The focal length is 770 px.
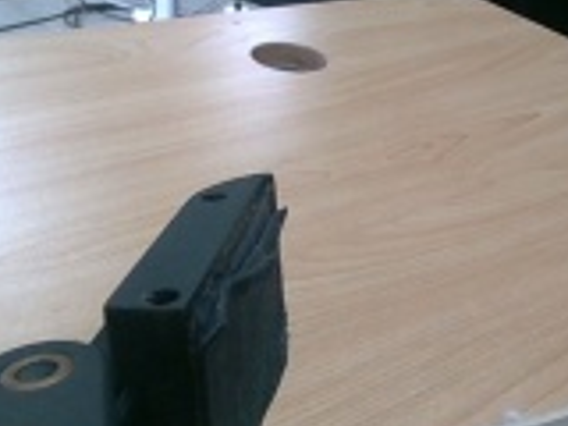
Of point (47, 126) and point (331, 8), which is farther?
point (331, 8)

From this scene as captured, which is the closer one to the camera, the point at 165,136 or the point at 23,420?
the point at 23,420

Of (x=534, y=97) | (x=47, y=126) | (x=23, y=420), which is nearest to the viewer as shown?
(x=23, y=420)

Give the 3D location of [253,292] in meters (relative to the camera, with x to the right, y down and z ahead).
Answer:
(-0.004, 0.011, 0.104)

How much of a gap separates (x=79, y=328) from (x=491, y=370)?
5.69 inches

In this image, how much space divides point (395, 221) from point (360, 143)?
0.076 metres

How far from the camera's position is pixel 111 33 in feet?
1.674

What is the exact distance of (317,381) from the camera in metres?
0.262

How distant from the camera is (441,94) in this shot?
0.484m

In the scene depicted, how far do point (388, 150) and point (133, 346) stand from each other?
0.338 metres

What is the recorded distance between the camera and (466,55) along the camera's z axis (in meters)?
0.548

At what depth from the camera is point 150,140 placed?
399mm

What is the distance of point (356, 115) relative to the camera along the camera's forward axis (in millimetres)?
445

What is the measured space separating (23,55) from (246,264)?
0.406 metres

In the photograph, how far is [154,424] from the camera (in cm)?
8.7

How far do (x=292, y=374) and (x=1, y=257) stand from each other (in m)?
0.122

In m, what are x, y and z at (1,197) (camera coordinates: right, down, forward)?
(-0.114, -0.006, 0.346)

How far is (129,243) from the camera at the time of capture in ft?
1.058

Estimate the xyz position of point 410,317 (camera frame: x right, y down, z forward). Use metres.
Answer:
(0.049, 0.040, 0.294)

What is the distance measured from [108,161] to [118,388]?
301 millimetres

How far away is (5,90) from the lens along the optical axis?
0.429 metres

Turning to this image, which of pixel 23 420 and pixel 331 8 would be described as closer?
pixel 23 420

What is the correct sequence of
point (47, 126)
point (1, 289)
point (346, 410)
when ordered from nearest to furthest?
point (346, 410)
point (1, 289)
point (47, 126)
